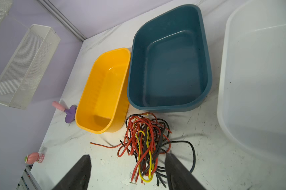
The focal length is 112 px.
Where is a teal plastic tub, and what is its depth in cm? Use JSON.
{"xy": [167, 68], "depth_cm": 30.0}
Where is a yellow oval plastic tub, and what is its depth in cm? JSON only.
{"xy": [105, 89], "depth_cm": 41.0}
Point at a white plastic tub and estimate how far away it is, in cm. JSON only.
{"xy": [253, 77], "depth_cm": 19.9}
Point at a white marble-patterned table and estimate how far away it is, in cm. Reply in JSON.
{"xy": [219, 163], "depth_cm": 18.6}
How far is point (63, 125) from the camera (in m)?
0.488
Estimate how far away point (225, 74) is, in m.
0.172
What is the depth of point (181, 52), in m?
0.295
